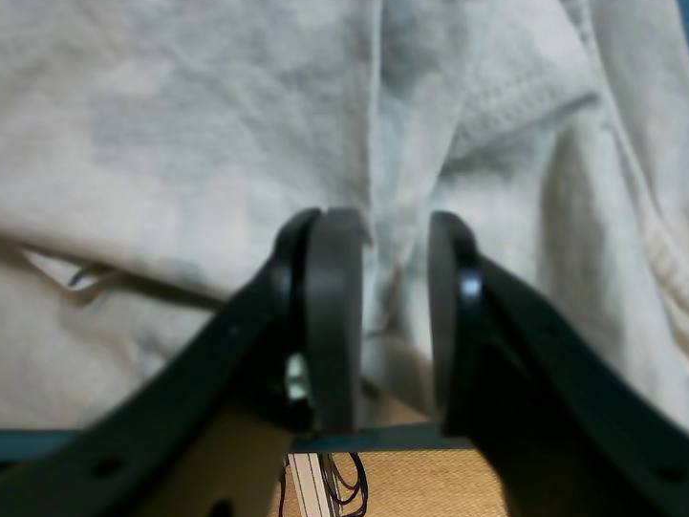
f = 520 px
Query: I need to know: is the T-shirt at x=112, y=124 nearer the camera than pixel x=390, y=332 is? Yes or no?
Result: no
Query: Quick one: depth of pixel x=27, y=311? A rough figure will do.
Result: 18 centimeters
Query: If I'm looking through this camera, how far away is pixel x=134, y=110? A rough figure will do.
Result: 15 centimeters
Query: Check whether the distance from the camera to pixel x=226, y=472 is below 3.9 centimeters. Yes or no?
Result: no
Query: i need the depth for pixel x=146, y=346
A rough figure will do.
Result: 17 centimeters
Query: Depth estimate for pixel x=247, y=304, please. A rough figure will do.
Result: 9 centimeters
